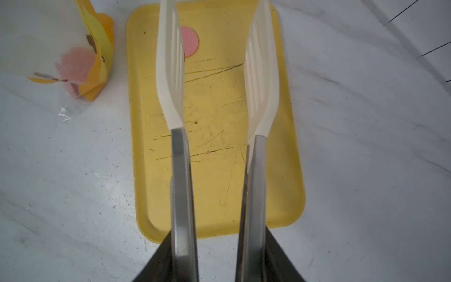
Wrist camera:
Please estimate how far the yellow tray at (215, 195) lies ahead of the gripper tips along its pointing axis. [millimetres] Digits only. 100
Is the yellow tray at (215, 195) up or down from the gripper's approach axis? down
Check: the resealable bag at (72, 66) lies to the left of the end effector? Yes
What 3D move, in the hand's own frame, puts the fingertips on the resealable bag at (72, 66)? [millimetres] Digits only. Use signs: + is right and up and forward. -155, 80, 117
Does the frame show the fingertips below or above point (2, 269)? Above
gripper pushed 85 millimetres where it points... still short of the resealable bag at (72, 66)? Yes
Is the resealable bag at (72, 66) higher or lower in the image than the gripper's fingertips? Higher
